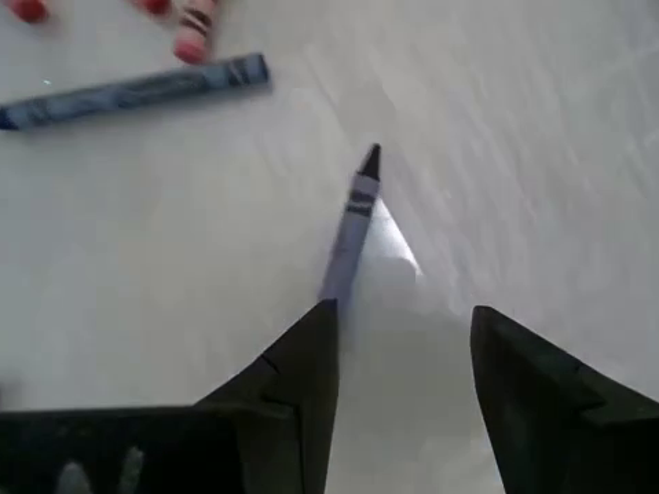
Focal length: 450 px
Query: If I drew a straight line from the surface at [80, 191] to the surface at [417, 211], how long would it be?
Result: Estimated: 11.8 cm.
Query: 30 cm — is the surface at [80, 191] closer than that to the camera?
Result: Yep.
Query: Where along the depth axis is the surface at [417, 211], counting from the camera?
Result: Around 14.6 cm.
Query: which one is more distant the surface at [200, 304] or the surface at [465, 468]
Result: It would be the surface at [200, 304].
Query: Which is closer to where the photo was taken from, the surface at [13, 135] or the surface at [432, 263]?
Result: The closer one is the surface at [432, 263].
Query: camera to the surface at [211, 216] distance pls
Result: I'd say 15.4 cm.
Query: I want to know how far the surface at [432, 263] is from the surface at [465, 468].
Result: ~6.2 cm
